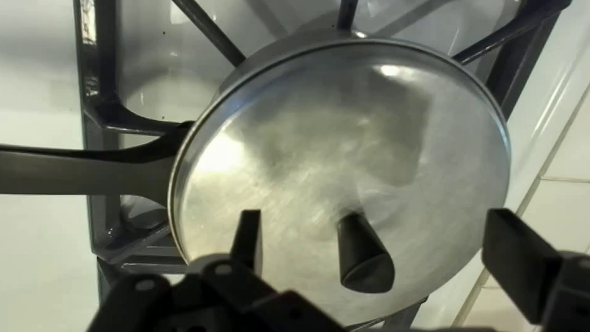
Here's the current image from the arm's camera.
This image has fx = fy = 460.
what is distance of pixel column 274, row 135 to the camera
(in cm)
18.1 cm
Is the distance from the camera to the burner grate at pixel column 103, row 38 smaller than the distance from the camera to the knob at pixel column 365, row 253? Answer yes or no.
No
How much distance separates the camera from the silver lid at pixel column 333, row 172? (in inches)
7.6 in
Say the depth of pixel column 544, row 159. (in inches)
13.3 in
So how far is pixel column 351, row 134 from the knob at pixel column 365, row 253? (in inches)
1.9 in
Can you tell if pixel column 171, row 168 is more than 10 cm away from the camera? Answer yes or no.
Yes
